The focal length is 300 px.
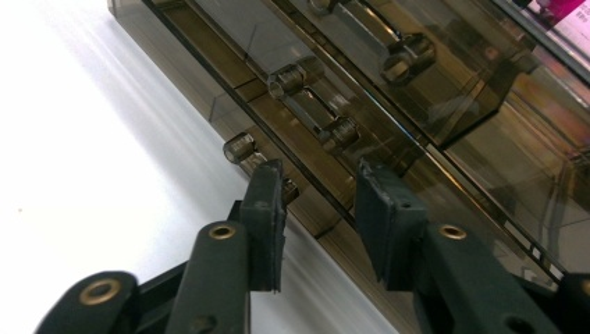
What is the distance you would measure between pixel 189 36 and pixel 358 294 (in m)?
0.135

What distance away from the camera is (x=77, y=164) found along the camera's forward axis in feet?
0.377

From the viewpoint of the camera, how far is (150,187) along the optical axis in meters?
0.121

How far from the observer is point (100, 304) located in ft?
0.161

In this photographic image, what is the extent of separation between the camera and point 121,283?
0.054 m

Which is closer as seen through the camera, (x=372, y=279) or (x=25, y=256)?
(x=25, y=256)

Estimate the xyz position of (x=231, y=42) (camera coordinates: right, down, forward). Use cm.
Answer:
(-2.4, -4.8, 11.7)

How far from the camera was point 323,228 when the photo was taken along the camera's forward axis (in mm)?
134

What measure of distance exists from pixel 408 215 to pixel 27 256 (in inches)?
4.60

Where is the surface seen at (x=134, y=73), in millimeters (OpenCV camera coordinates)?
(-76, -44, 142)

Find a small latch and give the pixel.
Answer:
(244,148)

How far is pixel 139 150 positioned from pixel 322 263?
9.1 cm

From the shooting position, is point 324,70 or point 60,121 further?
point 60,121

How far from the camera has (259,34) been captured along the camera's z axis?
0.347ft

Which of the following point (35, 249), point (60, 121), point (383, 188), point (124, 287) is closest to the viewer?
point (124, 287)

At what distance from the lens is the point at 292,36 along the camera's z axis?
0.097 meters

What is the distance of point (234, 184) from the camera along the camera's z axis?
134 mm
